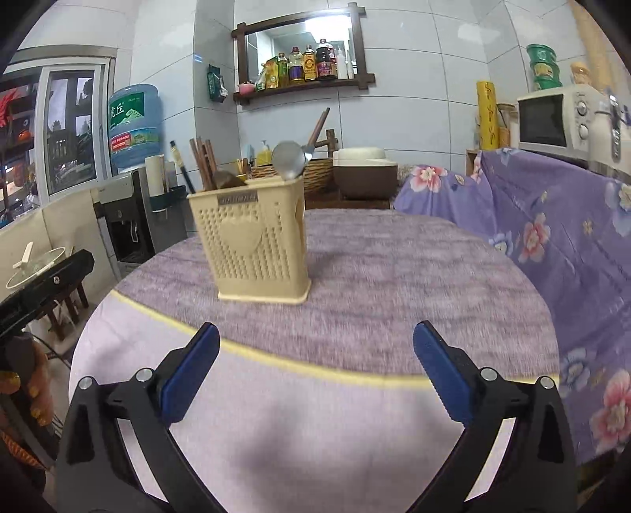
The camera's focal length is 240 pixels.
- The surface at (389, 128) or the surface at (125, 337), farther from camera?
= surface at (389, 128)
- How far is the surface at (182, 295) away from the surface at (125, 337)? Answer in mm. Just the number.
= 121
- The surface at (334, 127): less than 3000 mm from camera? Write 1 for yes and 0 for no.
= 1
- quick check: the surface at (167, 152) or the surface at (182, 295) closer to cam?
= surface at (182, 295)
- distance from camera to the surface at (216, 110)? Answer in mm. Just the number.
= 1003
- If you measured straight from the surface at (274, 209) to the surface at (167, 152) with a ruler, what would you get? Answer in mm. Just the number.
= 1066
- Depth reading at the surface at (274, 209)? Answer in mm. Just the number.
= 256
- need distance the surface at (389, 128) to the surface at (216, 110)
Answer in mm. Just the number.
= 896
